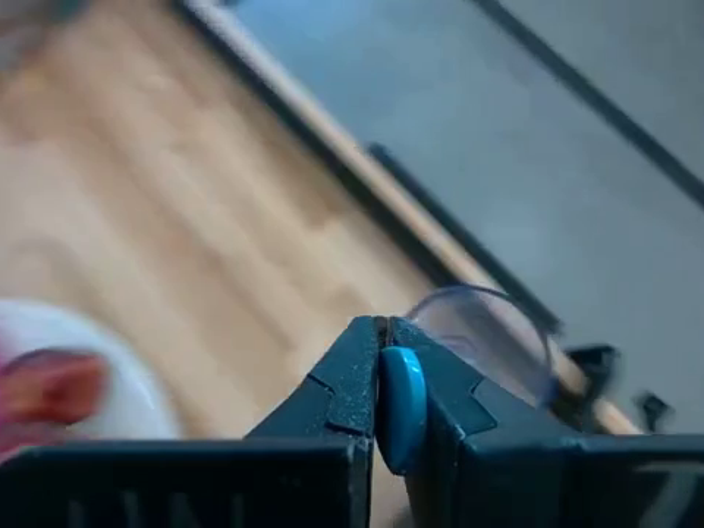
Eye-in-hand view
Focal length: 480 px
[request] Which of pixel (154, 118) and pixel (404, 423) is at the front, depth-wise?
[reply] Pixel (404, 423)
[request] How far does pixel (147, 273) lie from the point of view of this shot?
[reply] 42.3 centimetres
[request] Estimate the distance that separates pixel (445, 138) and pixel (43, 270).
[reply] 122.3 centimetres
[request] Pixel (637, 335) vs pixel (43, 270): how much deeper into the scene is the first?
[reply] 85.5 centimetres
